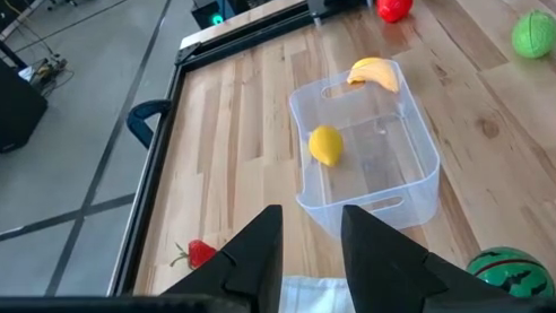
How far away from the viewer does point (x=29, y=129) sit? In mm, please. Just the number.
3504
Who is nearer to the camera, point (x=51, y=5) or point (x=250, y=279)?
point (x=250, y=279)
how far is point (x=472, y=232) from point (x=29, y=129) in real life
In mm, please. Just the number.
4068
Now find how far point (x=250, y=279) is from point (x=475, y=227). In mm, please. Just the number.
359
